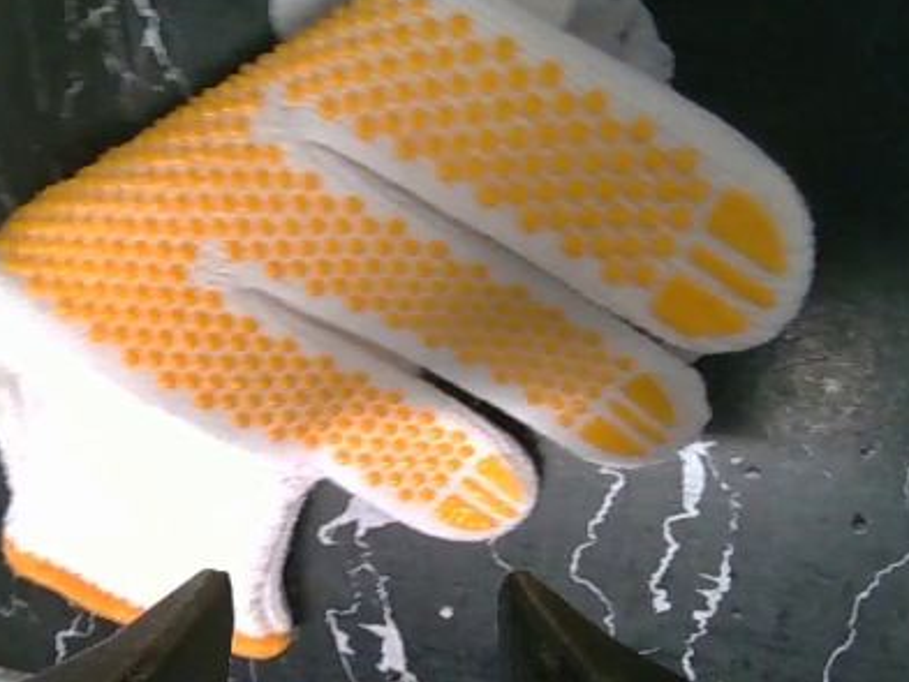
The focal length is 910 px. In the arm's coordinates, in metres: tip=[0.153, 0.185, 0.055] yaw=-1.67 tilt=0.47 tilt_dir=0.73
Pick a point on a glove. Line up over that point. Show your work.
Glove: at (433, 186)
Going straight down, the gripper lands at: (422, 499)
Offset right in the picture ~ 0.004 m
Offset up in the picture ~ 0.063 m
Picture right, in the arm's axes = (cos(yaw), sin(yaw)) = (cos(-1.67), sin(-1.67)) = (-0.099, -0.995)
Picture up, in the arm's axes = (-sin(yaw), cos(yaw)) = (0.995, -0.099)
Move = offset right * picture right + offset up * picture up = 0.004 * (-0.099, -0.995) + 0.063 * (0.995, -0.099) = (0.062, -0.010) m
Target = tip + move = (0.153, 0.185) + (0.062, -0.010) = (0.215, 0.175) m
Length of the move = sqrt(0.062**2 + (-0.010)**2) = 0.063 m
Lined up before moving (within 0.02 m)? 0.063 >= 0.02, so no
